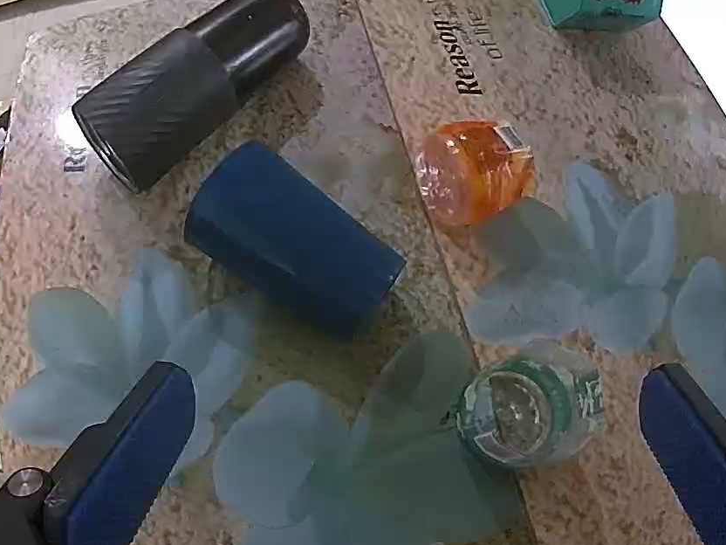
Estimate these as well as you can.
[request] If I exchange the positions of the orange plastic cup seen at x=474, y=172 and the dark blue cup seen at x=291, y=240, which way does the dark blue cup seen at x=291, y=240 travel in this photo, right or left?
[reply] right
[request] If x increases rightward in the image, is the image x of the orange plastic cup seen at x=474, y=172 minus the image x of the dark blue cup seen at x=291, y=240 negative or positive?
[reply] positive
